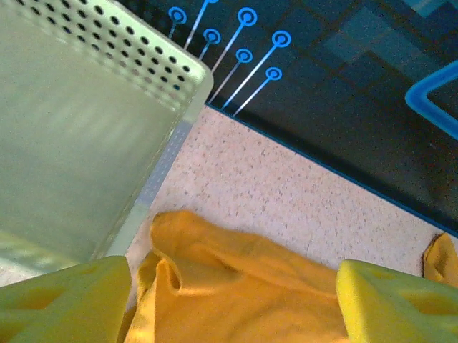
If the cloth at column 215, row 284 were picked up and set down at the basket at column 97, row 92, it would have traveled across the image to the left.
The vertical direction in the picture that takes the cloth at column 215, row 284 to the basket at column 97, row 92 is up.
